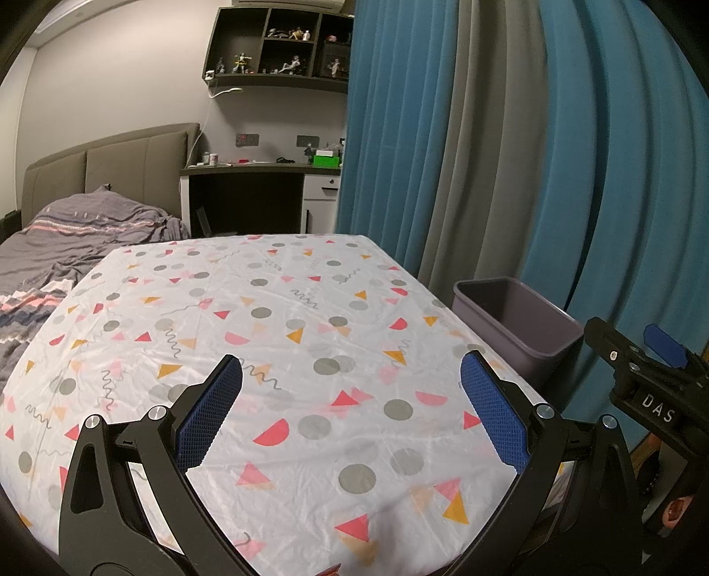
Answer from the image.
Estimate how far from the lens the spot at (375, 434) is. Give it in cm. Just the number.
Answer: 23.3
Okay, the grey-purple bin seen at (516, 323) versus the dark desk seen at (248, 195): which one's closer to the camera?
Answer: grey-purple bin
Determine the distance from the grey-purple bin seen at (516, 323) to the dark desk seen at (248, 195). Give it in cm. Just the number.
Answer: 159.7
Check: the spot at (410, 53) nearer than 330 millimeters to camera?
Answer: No
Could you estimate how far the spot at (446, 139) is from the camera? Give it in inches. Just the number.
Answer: 24.8
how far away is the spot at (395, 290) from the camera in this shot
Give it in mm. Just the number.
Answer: 520
